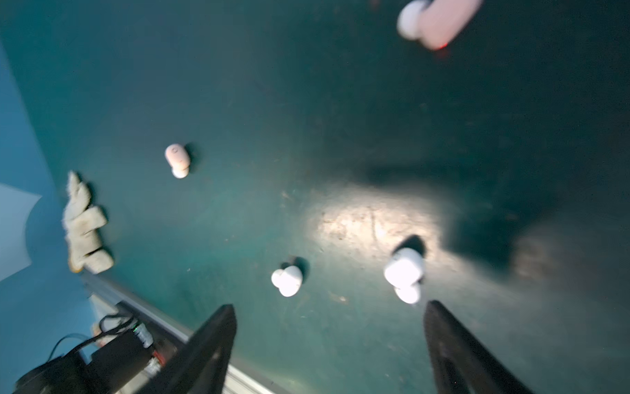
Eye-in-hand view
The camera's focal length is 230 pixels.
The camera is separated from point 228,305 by 102 mm.
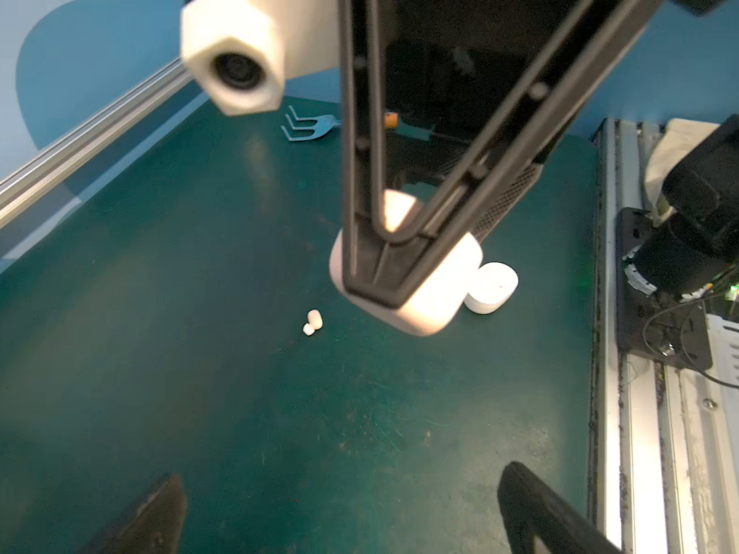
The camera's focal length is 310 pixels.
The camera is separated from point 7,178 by 361 mm.
